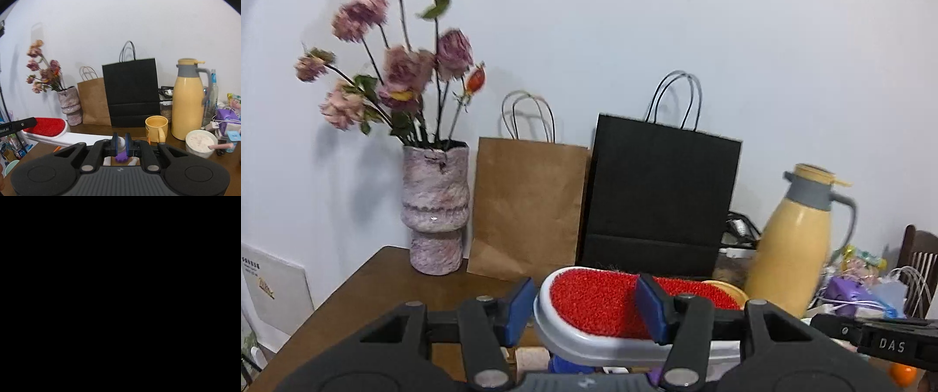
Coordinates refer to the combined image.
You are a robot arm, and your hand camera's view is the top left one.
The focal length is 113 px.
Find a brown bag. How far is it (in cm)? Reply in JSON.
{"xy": [95, 101], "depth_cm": 62.0}
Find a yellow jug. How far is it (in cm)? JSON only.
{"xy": [188, 102], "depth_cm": 33.8}
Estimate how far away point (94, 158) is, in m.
0.068
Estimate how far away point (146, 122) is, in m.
0.452
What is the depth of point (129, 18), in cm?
45.6
